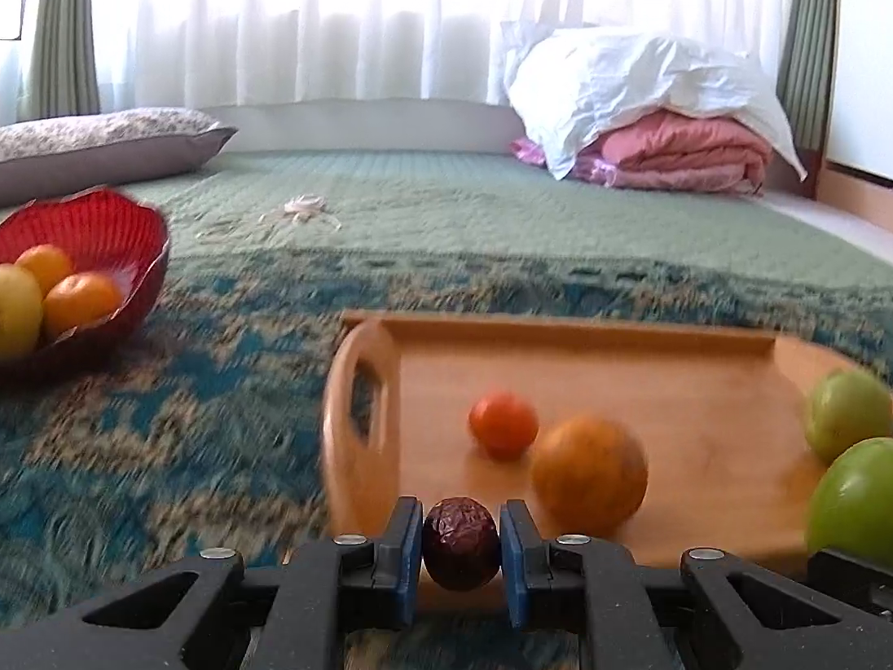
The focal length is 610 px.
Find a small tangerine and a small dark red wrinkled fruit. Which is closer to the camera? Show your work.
Small tangerine: at (503, 424), depth ≈ 30.8 cm
Small dark red wrinkled fruit: at (459, 544), depth ≈ 12.9 cm
Comparison: 12.9 < 30.8
Closer to the camera: small dark red wrinkled fruit
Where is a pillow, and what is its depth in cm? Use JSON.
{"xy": [86, 148], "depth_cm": 103.5}
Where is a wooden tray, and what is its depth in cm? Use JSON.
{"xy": [631, 349], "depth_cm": 45.6}
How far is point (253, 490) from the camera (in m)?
0.278
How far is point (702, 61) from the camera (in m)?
1.319
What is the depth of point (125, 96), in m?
1.451
